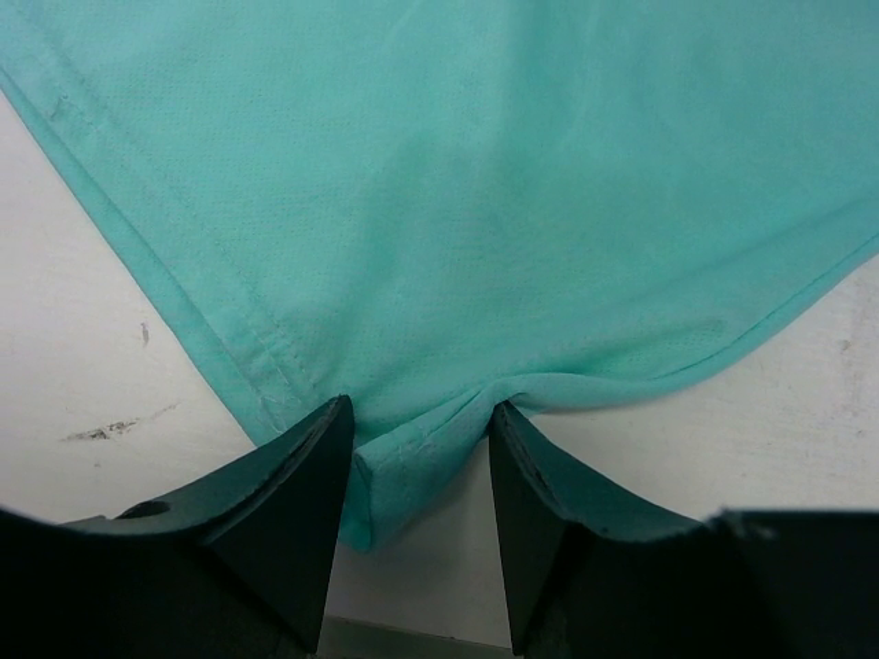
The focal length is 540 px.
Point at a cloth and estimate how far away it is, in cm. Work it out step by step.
Location: (441, 209)
Endpoints: (133, 274), (843, 274)
Size in the image = 843 − 133 = 710 px
Real size ≈ 20.8 cm
Depth = focal length × real size ÷ size in the image = 540 × 20.8 ÷ 710 = 15.8 cm
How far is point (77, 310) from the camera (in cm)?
15.1
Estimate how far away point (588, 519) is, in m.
0.062
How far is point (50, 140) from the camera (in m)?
0.153
